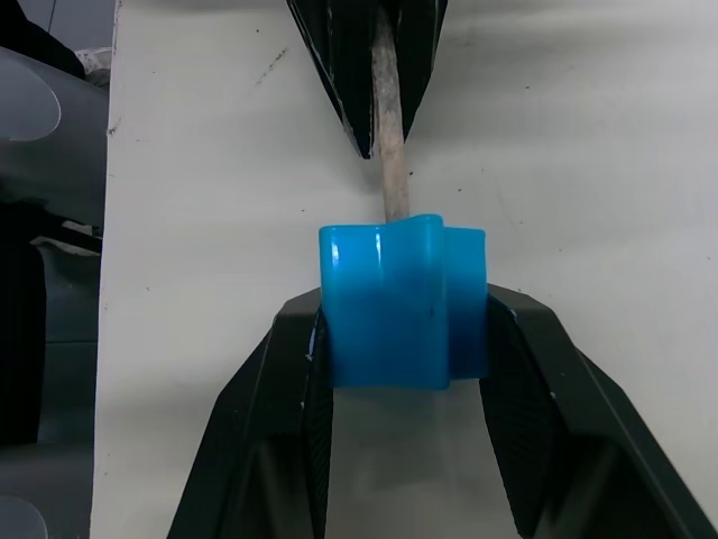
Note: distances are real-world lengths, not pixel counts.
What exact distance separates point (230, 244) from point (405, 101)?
0.052 m

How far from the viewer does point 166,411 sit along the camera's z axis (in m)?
0.093

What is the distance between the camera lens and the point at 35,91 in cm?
25.7

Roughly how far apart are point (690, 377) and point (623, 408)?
0.189 ft

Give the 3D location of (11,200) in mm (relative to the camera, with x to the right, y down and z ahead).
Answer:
(-212, -40, 265)

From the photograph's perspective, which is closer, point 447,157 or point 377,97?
point 377,97

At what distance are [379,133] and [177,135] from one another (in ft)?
0.189

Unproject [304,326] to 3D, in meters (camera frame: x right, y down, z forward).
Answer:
(-0.009, 0.010, 0.074)

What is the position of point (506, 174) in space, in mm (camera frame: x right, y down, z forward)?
(39, -24, 113)

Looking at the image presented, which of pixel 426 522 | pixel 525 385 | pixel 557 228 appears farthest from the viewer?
pixel 557 228

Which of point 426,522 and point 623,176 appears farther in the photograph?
point 623,176

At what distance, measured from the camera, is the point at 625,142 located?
0.119m

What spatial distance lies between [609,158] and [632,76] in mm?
30

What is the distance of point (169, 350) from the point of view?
97 mm

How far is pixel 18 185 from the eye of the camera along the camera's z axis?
0.259 metres

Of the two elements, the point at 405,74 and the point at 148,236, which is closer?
the point at 405,74

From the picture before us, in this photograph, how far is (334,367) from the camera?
0.080 metres

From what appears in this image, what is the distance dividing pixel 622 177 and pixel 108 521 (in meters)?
0.145

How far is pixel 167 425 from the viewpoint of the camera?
9.3cm

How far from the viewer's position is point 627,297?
0.346ft

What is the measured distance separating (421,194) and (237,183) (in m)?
0.046

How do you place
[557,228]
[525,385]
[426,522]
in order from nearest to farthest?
[525,385], [426,522], [557,228]

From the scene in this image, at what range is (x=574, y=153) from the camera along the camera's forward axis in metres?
0.117
